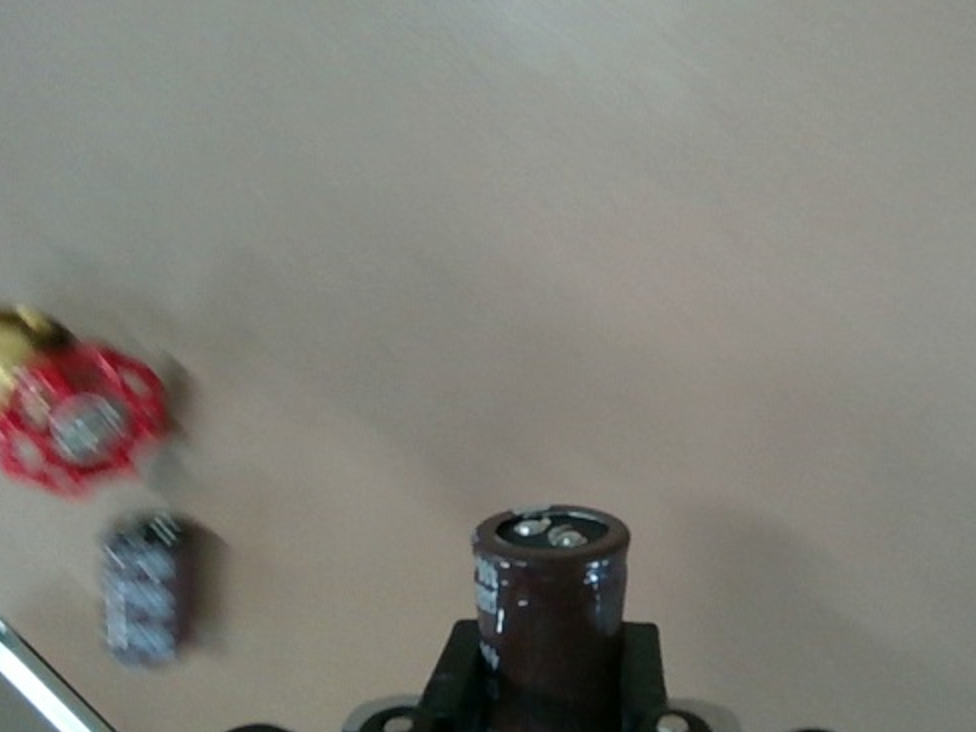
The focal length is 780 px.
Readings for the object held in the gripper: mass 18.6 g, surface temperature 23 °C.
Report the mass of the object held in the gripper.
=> The object held in the gripper has a mass of 18.6 g.
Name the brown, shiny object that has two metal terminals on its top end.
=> It is an electrolytic capacitor.
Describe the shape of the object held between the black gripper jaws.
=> It is a cylinder.
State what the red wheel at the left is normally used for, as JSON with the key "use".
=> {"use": "turning a valve open or closed"}
